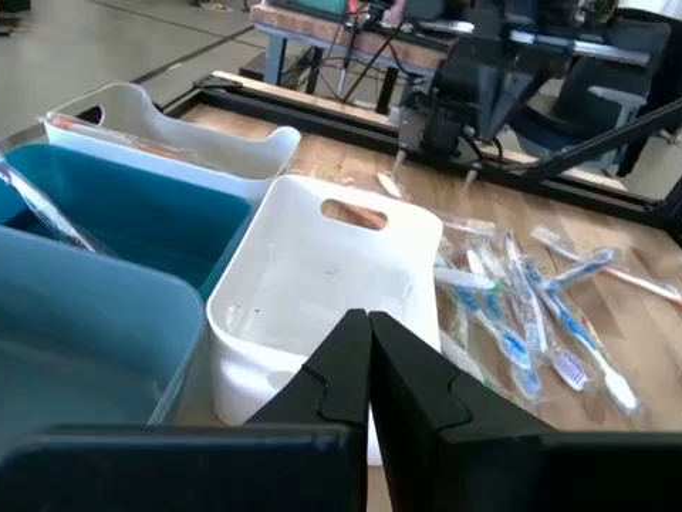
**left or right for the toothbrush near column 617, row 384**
right

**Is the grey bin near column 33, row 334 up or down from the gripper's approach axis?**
down

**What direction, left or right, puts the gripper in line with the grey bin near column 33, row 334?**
left

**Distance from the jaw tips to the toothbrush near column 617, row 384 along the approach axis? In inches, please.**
8.3 in

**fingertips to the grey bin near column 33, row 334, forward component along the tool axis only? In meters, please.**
0.152 m

